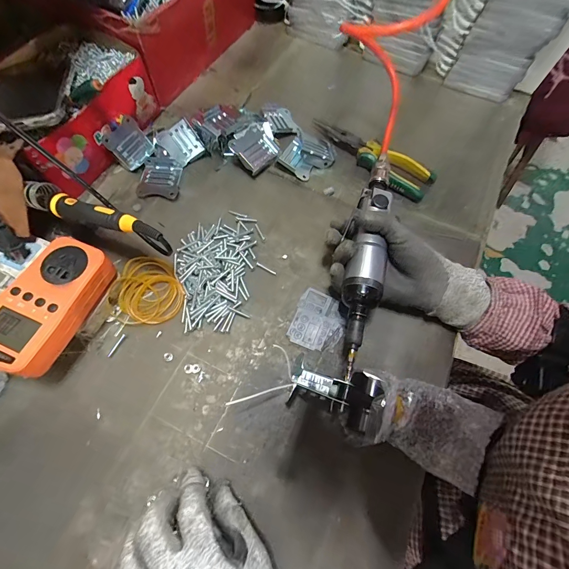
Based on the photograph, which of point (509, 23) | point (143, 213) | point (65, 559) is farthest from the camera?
point (509, 23)

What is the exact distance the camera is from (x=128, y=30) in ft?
1.331

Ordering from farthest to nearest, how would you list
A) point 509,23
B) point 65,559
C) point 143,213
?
point 509,23 > point 143,213 > point 65,559

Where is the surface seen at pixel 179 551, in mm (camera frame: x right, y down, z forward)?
(-71, 181, 215)

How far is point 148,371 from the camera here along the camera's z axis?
332 millimetres

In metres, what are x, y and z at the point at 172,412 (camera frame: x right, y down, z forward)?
(-0.111, 0.128, 0.318)

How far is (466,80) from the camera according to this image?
53.5cm

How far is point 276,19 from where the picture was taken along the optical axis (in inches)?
23.96

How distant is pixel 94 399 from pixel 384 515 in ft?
0.981

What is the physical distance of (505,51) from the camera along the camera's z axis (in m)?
0.487

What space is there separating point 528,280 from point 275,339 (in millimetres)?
1321

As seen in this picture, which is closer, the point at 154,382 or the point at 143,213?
the point at 154,382

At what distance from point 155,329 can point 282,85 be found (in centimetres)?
47.7

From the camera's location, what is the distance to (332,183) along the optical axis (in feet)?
1.463

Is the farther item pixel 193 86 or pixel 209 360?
pixel 193 86

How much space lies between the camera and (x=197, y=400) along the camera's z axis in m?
0.324

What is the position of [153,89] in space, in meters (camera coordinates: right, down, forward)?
(-0.190, -0.283, 0.462)

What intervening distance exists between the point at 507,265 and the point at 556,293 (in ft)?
0.711

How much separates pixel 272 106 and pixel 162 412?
1.468ft

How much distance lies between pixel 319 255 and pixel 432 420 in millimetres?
213

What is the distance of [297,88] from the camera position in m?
0.556

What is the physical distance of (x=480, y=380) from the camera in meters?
0.484

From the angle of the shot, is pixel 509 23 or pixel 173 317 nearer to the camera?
pixel 173 317
